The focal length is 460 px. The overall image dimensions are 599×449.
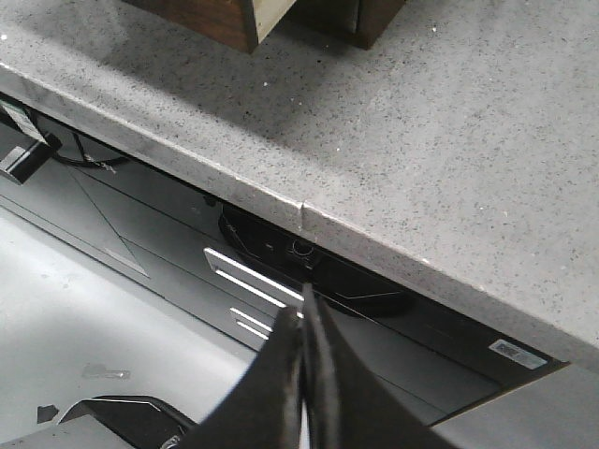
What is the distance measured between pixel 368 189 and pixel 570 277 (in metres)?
0.146

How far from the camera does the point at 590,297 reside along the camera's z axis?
11.86 inches

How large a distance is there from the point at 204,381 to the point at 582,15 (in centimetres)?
102.3

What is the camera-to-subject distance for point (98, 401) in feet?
3.395

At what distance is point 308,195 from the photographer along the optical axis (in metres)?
0.344

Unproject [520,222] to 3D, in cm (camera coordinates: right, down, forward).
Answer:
(15.9, 0.6, 33.0)

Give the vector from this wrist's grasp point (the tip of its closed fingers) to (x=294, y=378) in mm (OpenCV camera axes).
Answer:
(-3, -3, -36)

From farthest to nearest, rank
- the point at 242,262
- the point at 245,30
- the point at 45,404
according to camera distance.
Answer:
the point at 45,404, the point at 242,262, the point at 245,30

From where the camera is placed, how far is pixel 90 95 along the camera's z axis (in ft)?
1.314

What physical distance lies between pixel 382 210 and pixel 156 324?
98.7cm

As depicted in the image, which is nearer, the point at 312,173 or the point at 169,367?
the point at 312,173

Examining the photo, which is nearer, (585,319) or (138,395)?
(585,319)

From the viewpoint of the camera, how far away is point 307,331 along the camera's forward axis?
9.7cm

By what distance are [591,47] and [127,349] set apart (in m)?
1.113

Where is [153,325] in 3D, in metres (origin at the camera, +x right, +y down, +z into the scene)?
(-0.364, 0.284, 1.181)

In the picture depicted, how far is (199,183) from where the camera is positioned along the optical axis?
1.372 feet

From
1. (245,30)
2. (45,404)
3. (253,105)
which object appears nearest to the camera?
(245,30)

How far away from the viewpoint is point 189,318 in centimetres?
118.9

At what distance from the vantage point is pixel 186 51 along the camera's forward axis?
424 mm

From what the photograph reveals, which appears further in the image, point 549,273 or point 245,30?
point 549,273

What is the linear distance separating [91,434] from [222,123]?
676 millimetres

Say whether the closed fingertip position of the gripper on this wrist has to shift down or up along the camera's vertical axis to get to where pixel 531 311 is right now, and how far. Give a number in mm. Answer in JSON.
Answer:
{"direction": "down", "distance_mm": 31}

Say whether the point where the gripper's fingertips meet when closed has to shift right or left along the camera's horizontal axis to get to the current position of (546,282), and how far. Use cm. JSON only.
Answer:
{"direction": "right", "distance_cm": 16.2}

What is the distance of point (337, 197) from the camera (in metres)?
0.342

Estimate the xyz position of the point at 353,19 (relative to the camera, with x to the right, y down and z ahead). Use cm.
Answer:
(4.9, -16.8, 40.1)

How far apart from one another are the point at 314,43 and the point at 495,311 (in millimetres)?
276

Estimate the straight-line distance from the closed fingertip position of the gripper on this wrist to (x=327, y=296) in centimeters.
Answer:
40.4
